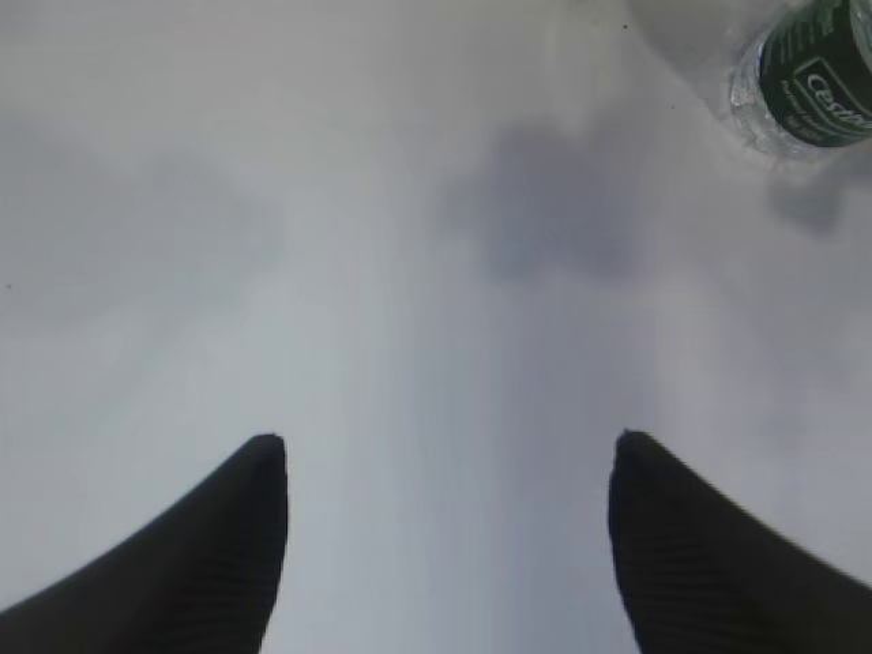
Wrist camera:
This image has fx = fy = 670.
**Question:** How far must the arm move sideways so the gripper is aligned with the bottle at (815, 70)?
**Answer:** 13.1 cm right

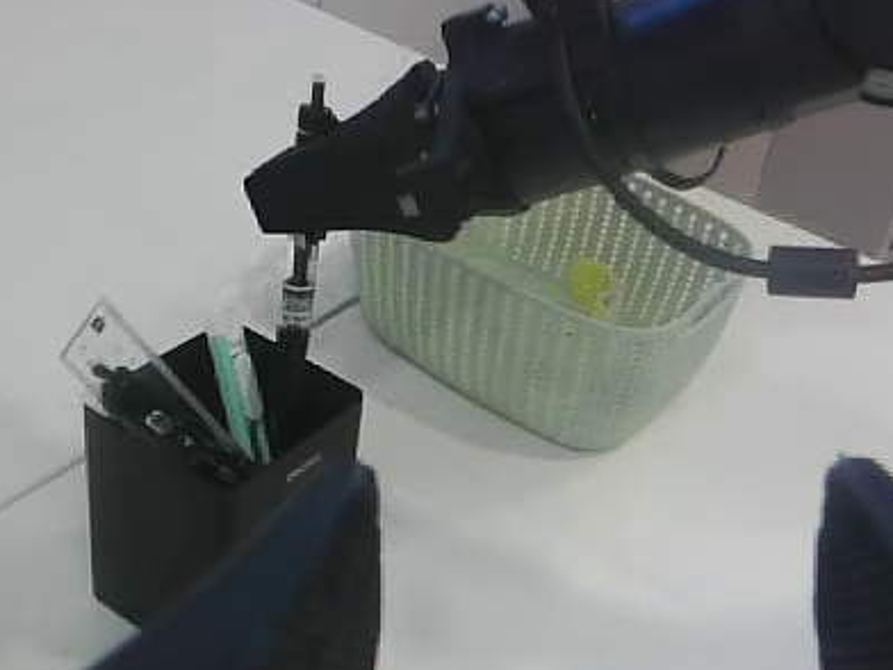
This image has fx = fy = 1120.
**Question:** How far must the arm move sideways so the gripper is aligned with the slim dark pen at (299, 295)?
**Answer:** 11.9 cm left

